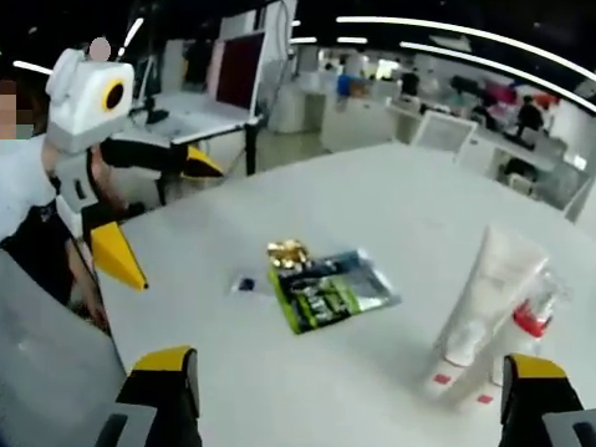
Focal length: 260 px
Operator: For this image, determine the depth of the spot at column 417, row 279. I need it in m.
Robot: about 0.370 m
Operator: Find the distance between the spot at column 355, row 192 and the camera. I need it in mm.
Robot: about 618 mm
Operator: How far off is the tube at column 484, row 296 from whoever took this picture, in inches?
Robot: about 6.9 in
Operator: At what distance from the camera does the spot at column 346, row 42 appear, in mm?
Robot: about 3704 mm
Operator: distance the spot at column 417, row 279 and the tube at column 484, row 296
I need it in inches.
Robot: about 7.8 in
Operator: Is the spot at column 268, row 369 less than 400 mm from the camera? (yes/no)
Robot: yes
